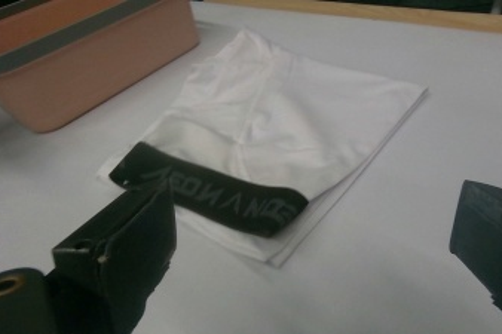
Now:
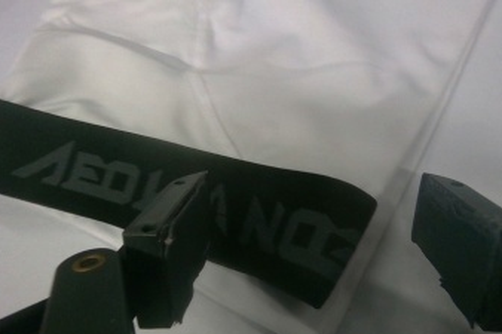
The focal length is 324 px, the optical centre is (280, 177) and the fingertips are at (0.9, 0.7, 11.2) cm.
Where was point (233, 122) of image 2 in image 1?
[252, 167]
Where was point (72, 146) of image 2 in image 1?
[170, 167]
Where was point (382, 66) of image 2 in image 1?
[330, 152]
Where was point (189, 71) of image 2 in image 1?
[235, 144]
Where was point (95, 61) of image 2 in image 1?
[191, 133]
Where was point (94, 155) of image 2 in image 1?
[180, 173]
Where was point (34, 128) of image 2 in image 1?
[156, 157]
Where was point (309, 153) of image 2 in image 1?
[284, 182]
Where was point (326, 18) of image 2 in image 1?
[309, 129]
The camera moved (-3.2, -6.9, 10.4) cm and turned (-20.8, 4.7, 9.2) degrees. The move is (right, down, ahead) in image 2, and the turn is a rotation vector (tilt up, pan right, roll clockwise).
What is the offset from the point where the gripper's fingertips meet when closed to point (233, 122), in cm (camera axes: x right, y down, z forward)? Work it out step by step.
Same point in image 1: (252, 167)
Lens distortion: small
Without the rotation = (252, 167) rotated by (20.8, -4.7, -9.2) degrees = (210, 50)
Shift in y = 50 − 122 = -72 px
Pixels from centre = 50 − 177 = -127 px
Depth = (focal length × move down − pixels from centre × move ahead) / shift = (324 × (-6.9) − (-127) × 10.4) / (-72) = (-2235.6 − (-1320.8)) / (-72) = -914.8 / (-72) = 12.7 cm
Right of the camera = (x − centre x) × depth / focal length = (233 − 280) × 12.7 / 324 = -1.8 cm
Down from the camera = (y − centre y) × depth / focal length = (122 − 177) × 12.7 / 324 = -2.2 cm
Offset = (right, down, depth) − fingertips = (-1.8, -2.2, 12.7) − (0.9, 0.7, 11.2) = (-2.7, -2.9, 1.5) cm
Between the fingers? no
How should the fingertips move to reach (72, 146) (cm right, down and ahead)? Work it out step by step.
Same point in image 1: (170, 167)
Lens distortion: small
Without the rotation = (170, 167) rotated by (20.8, -4.7, -9.2) degrees = (120, 63)
Shift in y = 63 − 146 = -83 px
Pixels from centre = 63 − 177 = -114 px
Depth = (focal length × move down − pixels from centre × move ahead) / shift = (324 × (-6.9) − (-114) × 10.4) / (-83) = (-2235.6 − (-1185.6)) / (-83) = -1050 / (-83) = 12.7 cm
Right of the camera = (x − centre x) × depth / focal length = (72 − 280) × 12.7 / 324 = -8.2 cm
Down from the camera = (y − centre y) × depth / focal length = (146 − 177) × 12.7 / 324 = -1.2 cm
Offset = (right, down, depth) − fingertips = (-8.2, -1.2, 12.7) − (0.9, 0.7, 11.2) = (-9.1, -1.9, 1.5) cm
Between the fingers? no
